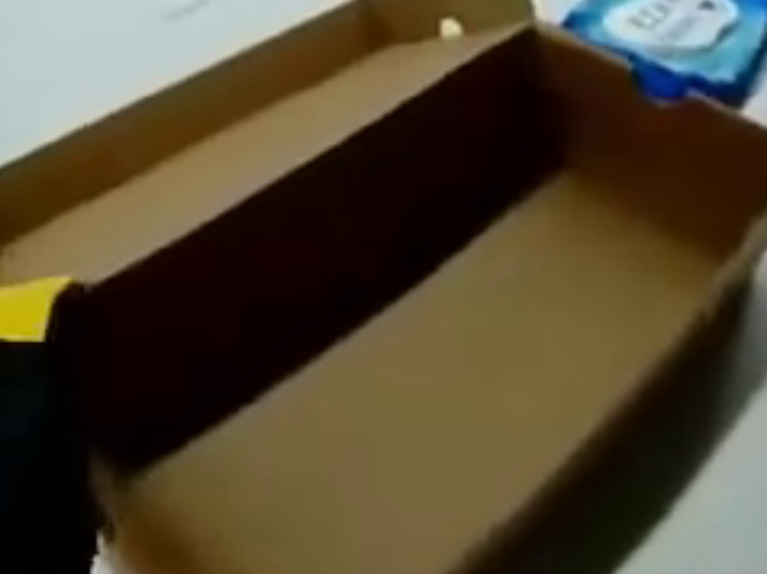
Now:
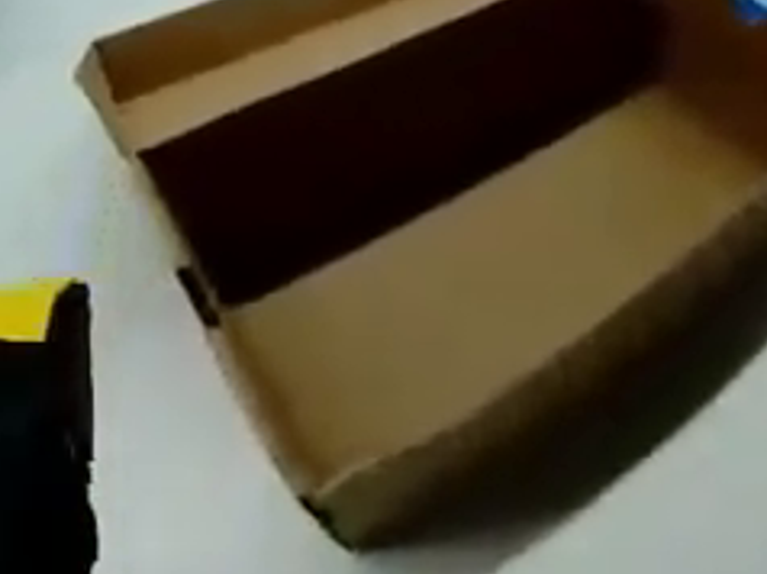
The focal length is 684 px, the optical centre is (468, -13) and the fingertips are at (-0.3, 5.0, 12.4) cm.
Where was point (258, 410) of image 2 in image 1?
out of view
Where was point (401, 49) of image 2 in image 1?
[284, 183]
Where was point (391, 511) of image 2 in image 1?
out of view
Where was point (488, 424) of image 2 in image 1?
out of view
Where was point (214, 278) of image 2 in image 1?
[110, 457]
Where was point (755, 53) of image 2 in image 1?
[672, 135]
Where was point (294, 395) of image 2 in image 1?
[226, 565]
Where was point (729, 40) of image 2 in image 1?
[641, 123]
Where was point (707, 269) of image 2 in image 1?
[657, 381]
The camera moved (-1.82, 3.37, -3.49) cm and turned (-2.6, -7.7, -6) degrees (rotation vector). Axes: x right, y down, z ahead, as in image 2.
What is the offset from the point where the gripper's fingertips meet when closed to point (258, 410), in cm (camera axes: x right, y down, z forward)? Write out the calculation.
In image 1: out of view, so can't triangulate
Estimated depth ≈ 16.0 cm
Right of the camera ≈ -6.0 cm
Down from the camera ≈ 12.0 cm
Offset = (right, down, depth) − fingertips = (-6.0, 12.0, 16.0) − (-0.3, 5.0, 12.4) = (-5.7, 7.0, 3.6) cm
Would the fingertips close on that exact spot? no
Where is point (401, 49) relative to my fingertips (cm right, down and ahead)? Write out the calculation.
In image 1: (284, 183)
Lens distortion: too large to triangulate
Estimated depth ≈ 29.9 cm
Right of the camera = (x − centre x) × depth / focal length = (401 − 468) × 29.9 / 684 = -2.9 cm
Down from the camera = (y − centre y) × depth / focal length = (49 − (-13)) × 29.9 / 684 = 2.7 cm
Offset = (right, down, depth) − fingertips = (-2.9, 2.7, 29.9) − (-0.3, 5.0, 12.4) = (-2.6, -2.3, 17.5) cm
Would the fingertips close on that exact spot? no
